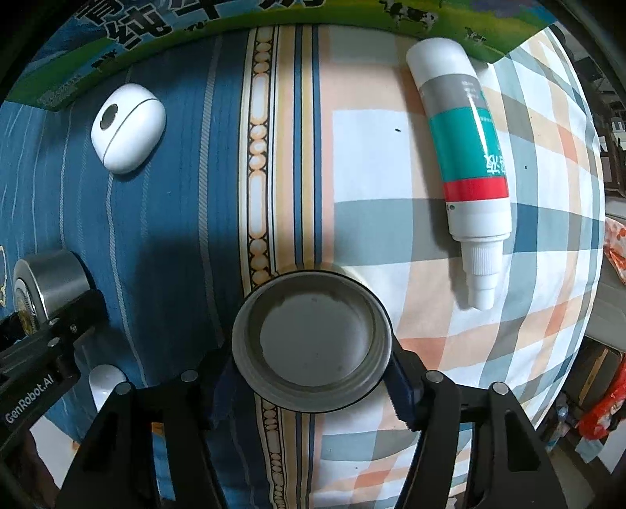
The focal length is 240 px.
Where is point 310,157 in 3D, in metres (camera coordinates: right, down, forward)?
(-0.001, -0.044, 0.092)

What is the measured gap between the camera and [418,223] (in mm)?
98

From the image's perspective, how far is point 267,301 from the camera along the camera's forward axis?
9.0 centimetres

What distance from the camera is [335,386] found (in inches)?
3.49

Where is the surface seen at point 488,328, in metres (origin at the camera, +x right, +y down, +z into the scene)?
(0.102, 0.037, 0.109)

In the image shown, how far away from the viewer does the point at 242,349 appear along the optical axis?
0.09m

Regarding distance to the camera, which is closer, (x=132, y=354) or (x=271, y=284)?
(x=271, y=284)

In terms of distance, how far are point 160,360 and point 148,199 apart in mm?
89

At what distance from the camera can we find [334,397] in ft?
0.28

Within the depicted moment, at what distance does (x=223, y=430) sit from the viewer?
0.12m

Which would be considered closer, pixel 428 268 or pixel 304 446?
pixel 428 268

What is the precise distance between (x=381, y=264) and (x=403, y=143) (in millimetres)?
55

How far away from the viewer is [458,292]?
104mm

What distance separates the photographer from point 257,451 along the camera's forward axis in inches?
4.95

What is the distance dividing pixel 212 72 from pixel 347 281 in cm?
11.8

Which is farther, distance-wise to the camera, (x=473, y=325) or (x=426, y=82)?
(x=473, y=325)

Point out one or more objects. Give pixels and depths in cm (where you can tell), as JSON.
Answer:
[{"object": "white oval case", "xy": [127, 127], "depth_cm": 7.2}, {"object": "checked cloth", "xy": [391, 234], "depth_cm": 9.8}, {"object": "silver cap", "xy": [51, 280]}, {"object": "round jar lid", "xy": [313, 340], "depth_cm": 8.9}]

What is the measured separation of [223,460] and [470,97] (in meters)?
0.26
